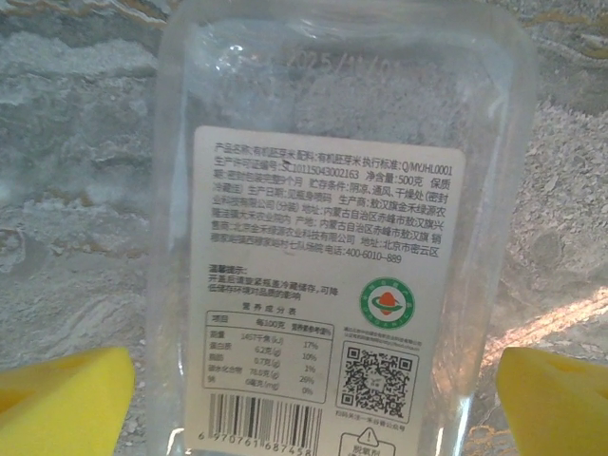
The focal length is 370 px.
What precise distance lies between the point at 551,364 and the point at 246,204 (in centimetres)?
10.4

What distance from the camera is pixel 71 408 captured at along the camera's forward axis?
72 millimetres

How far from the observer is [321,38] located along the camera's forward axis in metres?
0.13

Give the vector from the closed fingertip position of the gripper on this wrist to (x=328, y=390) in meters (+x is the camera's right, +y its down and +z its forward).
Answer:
(0.006, 0.030, 0.055)

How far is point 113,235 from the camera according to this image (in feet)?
0.48

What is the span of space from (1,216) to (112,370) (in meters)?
0.11

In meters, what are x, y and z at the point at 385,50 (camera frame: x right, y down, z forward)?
(0.026, -0.060, 0.125)

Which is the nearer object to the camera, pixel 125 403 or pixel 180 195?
pixel 125 403

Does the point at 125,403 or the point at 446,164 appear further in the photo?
the point at 446,164

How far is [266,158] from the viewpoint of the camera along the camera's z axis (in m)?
0.14

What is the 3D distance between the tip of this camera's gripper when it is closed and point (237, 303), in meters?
0.06

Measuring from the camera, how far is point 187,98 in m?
0.14

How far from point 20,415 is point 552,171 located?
15.4 centimetres

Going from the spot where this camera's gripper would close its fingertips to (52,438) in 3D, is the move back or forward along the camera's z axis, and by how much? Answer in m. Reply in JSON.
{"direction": "back", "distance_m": 0.026}

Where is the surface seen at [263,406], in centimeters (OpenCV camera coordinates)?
(-1.9, 7.3, 15.2)

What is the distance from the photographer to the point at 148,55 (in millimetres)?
134

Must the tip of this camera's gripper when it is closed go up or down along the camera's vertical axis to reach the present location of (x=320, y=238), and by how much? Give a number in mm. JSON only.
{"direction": "up", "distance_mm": 31}

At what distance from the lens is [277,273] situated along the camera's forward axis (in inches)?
5.62

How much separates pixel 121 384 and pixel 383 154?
10.5 centimetres

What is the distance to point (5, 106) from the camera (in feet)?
0.47

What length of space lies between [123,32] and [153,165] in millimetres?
48

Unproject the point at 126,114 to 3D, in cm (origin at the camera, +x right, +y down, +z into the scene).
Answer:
(-6.8, -4.3, 13.8)

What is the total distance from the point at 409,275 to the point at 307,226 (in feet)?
0.14

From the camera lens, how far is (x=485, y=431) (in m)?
0.14

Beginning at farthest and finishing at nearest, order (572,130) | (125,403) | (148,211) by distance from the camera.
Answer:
(148,211) → (572,130) → (125,403)

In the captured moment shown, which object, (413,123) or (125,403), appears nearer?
(125,403)

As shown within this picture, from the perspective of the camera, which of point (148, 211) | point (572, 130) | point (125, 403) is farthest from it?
point (148, 211)
